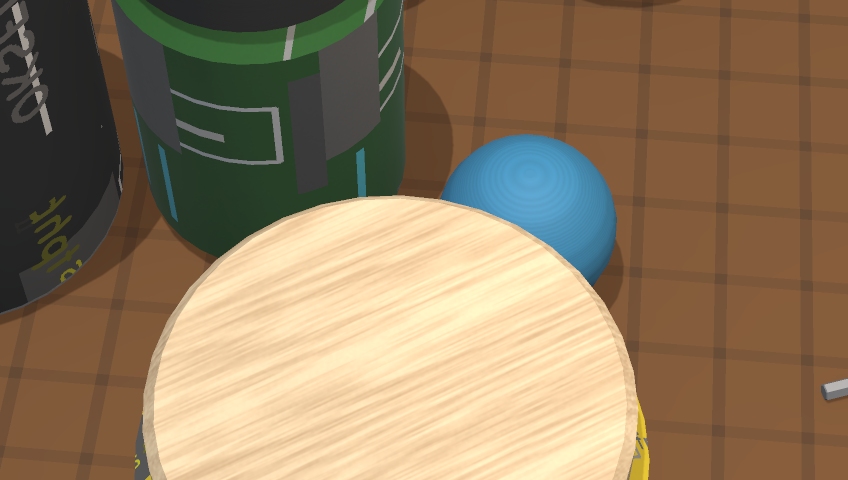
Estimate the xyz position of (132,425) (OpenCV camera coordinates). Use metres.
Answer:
(-0.064, 0.041, 0.442)

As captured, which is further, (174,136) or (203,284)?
(174,136)

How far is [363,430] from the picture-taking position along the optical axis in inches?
12.68

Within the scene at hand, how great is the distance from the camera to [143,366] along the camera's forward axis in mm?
450

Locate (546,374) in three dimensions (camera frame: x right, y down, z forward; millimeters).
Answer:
(20, 22, 327)

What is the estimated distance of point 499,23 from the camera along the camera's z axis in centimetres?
50.1

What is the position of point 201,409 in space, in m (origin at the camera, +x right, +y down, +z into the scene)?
(-0.036, 0.027, 0.324)

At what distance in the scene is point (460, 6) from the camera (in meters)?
0.504

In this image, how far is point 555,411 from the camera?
0.324m

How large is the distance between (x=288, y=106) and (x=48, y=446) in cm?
9.6

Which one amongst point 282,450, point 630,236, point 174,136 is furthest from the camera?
point 630,236

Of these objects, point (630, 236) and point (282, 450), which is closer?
point (282, 450)

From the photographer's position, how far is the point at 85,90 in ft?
1.392

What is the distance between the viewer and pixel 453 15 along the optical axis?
50.3 cm

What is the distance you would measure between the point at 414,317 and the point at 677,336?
0.440ft

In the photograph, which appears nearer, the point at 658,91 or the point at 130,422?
the point at 130,422

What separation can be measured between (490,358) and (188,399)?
4.9 centimetres

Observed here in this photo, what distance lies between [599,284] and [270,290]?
141mm

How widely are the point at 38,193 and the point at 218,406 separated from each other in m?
0.118

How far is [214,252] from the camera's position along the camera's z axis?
45.6cm

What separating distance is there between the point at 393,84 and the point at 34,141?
0.076m

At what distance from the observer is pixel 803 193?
0.474 m

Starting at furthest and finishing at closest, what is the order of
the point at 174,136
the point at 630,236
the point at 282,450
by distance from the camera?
the point at 630,236, the point at 174,136, the point at 282,450
